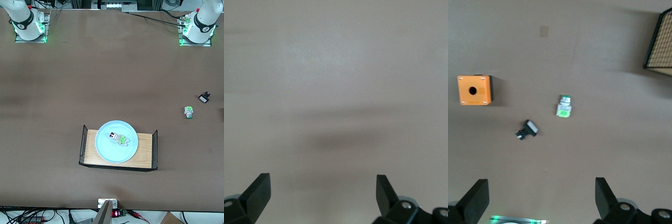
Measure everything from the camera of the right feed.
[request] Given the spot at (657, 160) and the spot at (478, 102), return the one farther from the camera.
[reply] The spot at (657, 160)
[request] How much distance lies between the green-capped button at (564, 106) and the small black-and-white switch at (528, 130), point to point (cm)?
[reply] Approximately 13.0 cm
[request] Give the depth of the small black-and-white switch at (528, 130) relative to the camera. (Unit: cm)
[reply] Approximately 53.6 cm
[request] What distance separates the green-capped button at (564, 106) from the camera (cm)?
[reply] Approximately 53.6 cm
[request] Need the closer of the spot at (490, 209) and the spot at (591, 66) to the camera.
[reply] The spot at (591, 66)
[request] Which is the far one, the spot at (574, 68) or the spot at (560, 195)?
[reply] The spot at (560, 195)
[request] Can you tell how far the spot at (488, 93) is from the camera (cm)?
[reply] Approximately 48.7 cm
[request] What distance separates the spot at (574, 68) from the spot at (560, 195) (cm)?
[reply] Approximately 43.9 cm
